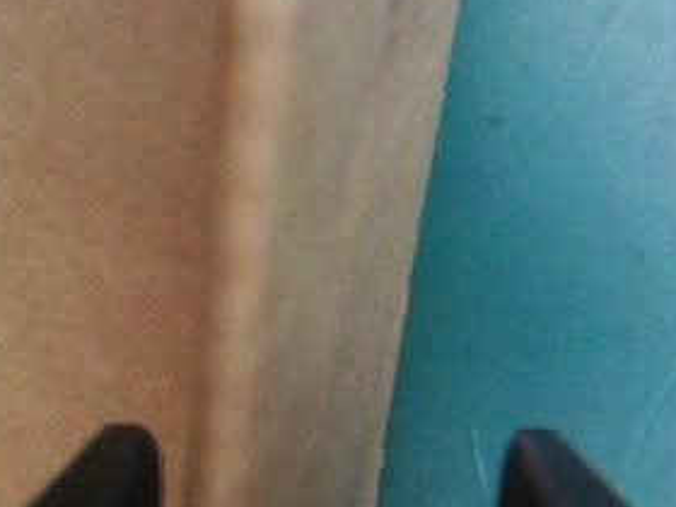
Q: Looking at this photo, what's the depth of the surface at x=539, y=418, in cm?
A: Maybe 20.1 cm.
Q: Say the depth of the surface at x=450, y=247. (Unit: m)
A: The surface at x=450, y=247 sits about 0.199 m away.
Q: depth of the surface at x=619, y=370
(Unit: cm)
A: About 19.7 cm from the camera.
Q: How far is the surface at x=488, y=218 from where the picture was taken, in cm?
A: 19.7 cm from the camera.
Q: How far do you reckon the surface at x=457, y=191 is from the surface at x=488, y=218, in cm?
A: I'd say 0.7 cm.
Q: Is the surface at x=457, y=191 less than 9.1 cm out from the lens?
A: No
